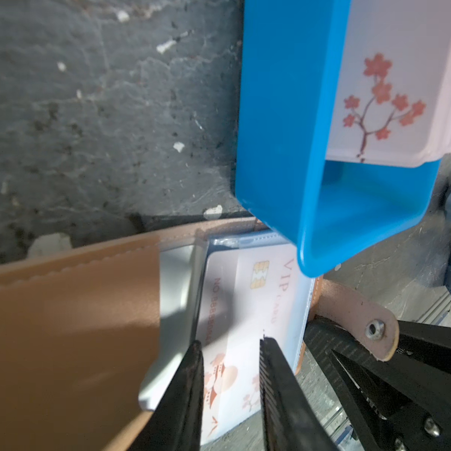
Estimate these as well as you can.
[INFO] finger-to-blue tray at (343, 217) gap (cm): 6.6
